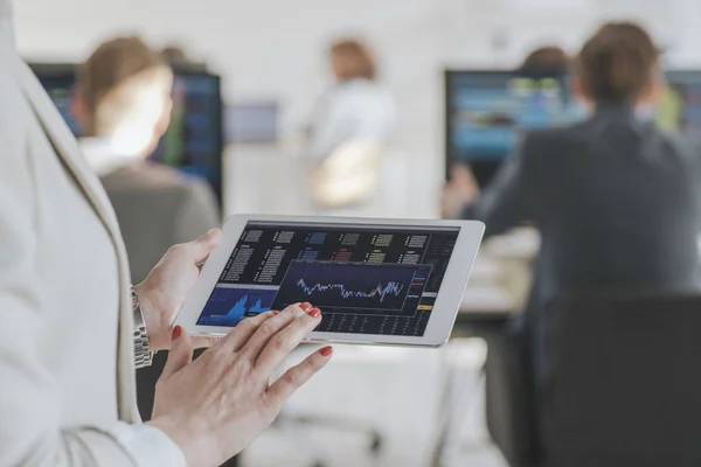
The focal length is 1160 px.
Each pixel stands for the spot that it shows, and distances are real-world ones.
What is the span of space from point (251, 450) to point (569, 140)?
5.07ft

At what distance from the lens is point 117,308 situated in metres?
0.79

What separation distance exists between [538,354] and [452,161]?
2.28 ft

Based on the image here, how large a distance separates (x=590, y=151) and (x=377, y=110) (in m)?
4.13

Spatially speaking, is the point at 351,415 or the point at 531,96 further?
the point at 351,415

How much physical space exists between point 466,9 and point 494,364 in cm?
567

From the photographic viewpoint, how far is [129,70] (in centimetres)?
232

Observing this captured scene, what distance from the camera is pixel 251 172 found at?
5.98m

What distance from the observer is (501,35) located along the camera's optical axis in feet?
25.6

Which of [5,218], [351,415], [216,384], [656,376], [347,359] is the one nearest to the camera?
[5,218]

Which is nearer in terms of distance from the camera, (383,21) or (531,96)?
(531,96)

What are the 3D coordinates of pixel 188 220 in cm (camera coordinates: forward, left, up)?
(211, 29, 2)

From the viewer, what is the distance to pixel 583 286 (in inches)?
90.4

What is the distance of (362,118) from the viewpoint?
6336 millimetres

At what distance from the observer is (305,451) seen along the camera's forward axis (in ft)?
11.0

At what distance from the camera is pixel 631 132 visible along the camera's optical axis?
2324mm

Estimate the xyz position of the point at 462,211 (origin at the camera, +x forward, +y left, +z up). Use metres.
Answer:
(2.56, -0.25, 0.05)

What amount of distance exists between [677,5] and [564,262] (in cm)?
592

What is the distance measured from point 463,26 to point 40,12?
2831 mm

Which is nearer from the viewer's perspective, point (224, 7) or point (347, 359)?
point (347, 359)

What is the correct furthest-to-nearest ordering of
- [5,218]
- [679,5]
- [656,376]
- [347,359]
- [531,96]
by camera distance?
[679,5]
[347,359]
[531,96]
[656,376]
[5,218]

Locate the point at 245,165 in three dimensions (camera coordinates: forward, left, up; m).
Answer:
(6.03, 0.54, 0.35)

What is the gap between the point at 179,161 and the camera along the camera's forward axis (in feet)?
8.55
